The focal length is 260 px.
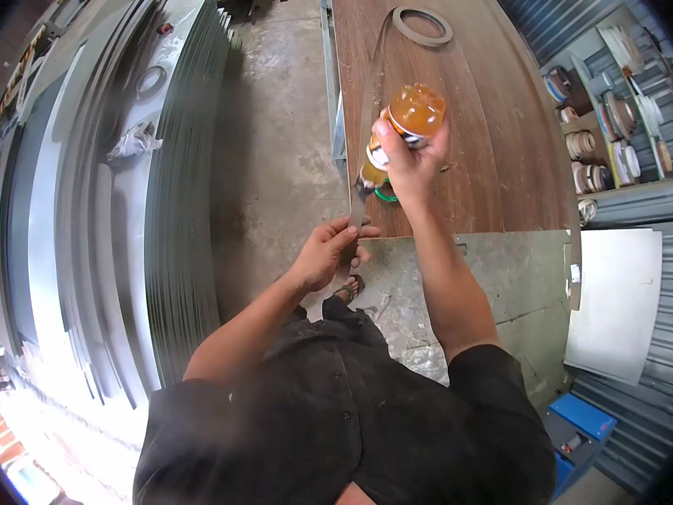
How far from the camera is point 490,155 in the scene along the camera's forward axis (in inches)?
22.79

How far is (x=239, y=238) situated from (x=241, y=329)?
1115 mm

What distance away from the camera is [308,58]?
56.53 inches

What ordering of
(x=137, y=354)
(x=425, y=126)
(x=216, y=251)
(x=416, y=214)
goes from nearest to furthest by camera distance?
1. (x=425, y=126)
2. (x=416, y=214)
3. (x=137, y=354)
4. (x=216, y=251)

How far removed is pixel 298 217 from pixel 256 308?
1.089m

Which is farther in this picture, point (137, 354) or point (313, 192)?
point (313, 192)

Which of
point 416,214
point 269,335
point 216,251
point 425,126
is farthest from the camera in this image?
point 216,251

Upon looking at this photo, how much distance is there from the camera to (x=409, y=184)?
274mm

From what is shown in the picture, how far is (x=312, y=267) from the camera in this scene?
0.365m

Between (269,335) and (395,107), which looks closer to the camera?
(395,107)

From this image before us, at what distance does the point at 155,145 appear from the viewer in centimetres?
75.6

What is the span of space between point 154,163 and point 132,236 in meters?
0.307

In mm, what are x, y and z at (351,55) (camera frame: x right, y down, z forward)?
(44, -540, 555)

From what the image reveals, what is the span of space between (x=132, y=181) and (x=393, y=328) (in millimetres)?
1506

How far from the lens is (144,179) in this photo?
29.32 inches

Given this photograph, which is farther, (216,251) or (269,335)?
(216,251)

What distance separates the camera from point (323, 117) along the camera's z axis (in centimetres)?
141.1

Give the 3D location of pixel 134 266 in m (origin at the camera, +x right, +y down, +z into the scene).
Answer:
(-0.742, 0.055, 0.733)

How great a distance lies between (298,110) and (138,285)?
1.283 m

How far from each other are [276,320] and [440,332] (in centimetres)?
23.8

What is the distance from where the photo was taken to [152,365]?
0.756 metres

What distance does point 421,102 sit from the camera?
0.198 meters

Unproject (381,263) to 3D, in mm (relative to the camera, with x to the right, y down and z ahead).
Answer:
(249, 64, 1427)
